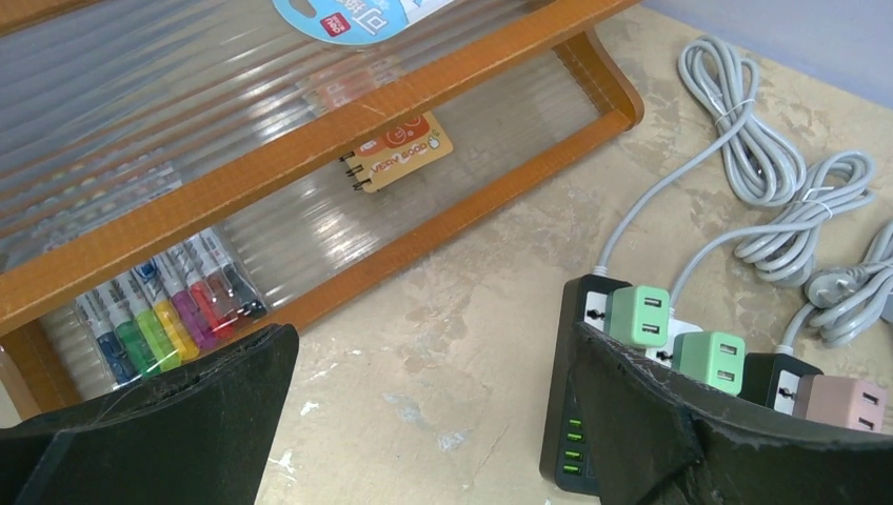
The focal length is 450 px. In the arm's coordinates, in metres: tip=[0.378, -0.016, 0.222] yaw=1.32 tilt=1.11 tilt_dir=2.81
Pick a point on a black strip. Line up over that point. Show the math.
Black strip: at (563, 410)
Spot straight below the gripper: (400, 360)
Offset right in the image ≈ 0.118 m
Offset up in the image ≈ -0.036 m
Image right, in the arm's axes = (cos(yaw), sin(yaw)) = (cos(1.32), sin(1.32)) = (0.248, 0.969)
Image up, in the arm's axes = (-sin(yaw), cos(yaw)) = (-0.969, 0.248)
Move = offset right × image right + offset up × image up = 0.118 × (0.248, 0.969) + (-0.036) × (-0.969, 0.248) = (0.064, 0.105) m
Goal = tip + move = (0.378, -0.016) + (0.064, 0.105) = (0.442, 0.089) m
Length of the move = √(0.064² + 0.105²) = 0.123 m
Lined up to begin with (within 0.02 m)? 0.123 ≥ 0.02, so no
